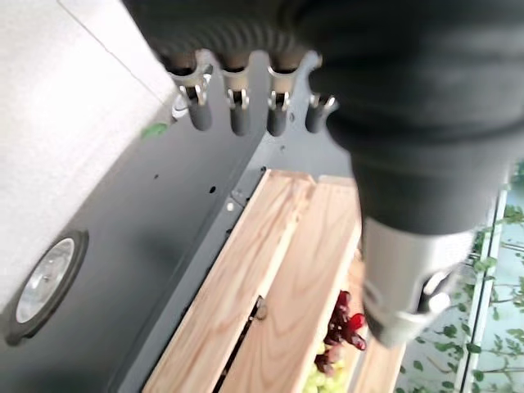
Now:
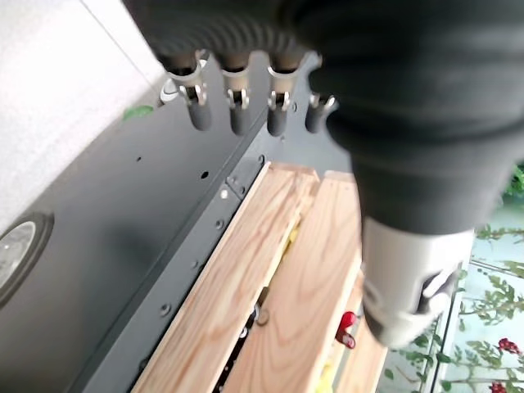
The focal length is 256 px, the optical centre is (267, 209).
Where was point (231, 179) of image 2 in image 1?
[236, 193]
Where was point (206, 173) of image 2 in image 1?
[214, 188]
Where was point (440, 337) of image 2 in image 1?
[470, 327]
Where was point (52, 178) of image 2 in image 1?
[84, 198]
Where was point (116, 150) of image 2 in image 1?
[137, 168]
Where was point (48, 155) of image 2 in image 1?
[79, 178]
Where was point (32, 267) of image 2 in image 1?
[73, 279]
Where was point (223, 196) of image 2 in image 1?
[229, 209]
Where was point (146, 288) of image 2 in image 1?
[167, 292]
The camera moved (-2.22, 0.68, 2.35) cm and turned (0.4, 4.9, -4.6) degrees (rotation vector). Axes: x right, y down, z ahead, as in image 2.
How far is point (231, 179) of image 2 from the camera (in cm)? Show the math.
Same point in image 1: (236, 193)
Lens distortion: small
Without the rotation = (236, 193) rotated by (-0.4, -4.9, 4.6) degrees = (215, 191)
Parallax in x = 215 − 231 = -16 px
Pixels from centre = 215 − 267 = -52 px
Depth = (focal length × move right − pixels from centre × move ahead) ÷ parallax = (256 × (-2.22) − (-52) × 2.35) ÷ (-16) = (-568.32 − (-122.2)) ÷ (-16) = -446.12 ÷ (-16) = 27.9 cm
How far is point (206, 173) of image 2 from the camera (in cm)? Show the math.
Same point in image 1: (214, 188)
Lens distortion: small
Without the rotation = (214, 188) rotated by (-0.4, -4.9, 4.6) degrees = (193, 184)
Parallax in x = 193 − 206 = -13 px
Pixels from centre = 193 − 267 = -74 px
Depth = (focal length × move right − pixels from centre × move ahead) ÷ parallax = (256 × (-2.22) − (-74) × 2.35) ÷ (-13) = (-568.32 − (-173.9)) ÷ (-13) = -394.42 ÷ (-13) = 30.3 cm
